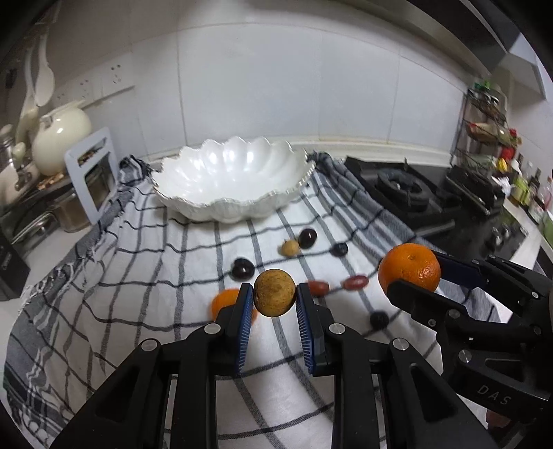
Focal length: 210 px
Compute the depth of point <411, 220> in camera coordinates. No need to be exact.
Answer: ~0.27 meters
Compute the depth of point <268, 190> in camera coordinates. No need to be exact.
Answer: ~0.39 meters
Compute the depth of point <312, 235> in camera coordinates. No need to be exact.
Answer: ~0.28 meters
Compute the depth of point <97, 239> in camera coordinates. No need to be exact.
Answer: ~0.28 meters
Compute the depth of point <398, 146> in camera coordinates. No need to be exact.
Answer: ~0.58 meters
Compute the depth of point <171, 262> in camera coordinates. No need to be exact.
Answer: ~0.26 meters
